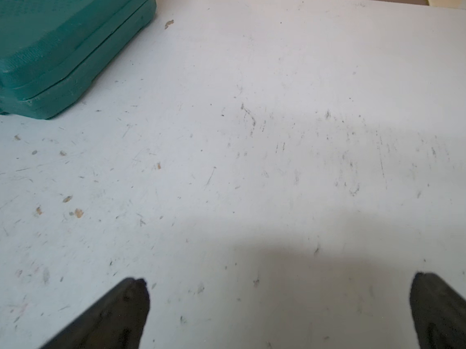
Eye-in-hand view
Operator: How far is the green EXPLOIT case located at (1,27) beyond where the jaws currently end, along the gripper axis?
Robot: 16.2 cm
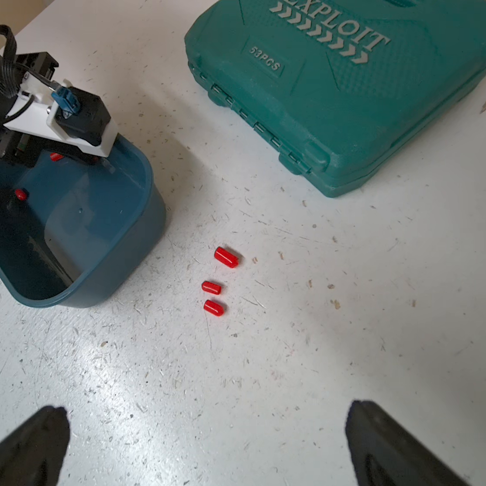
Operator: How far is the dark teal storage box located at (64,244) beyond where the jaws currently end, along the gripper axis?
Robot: 24.5 cm
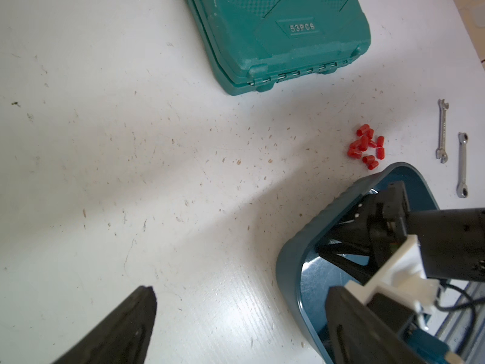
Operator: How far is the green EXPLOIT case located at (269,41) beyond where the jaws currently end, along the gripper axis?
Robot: 20.7 cm
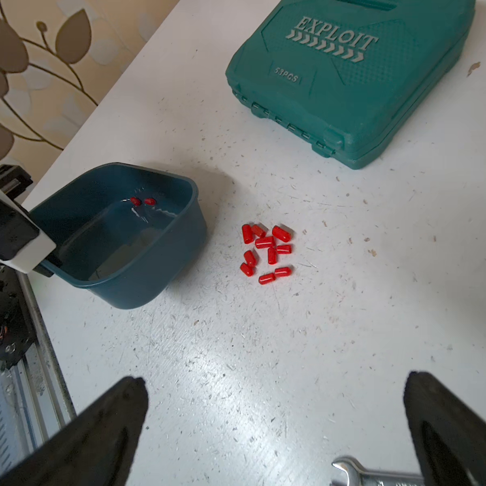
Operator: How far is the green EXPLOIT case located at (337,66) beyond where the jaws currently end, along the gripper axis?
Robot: 28.3 cm
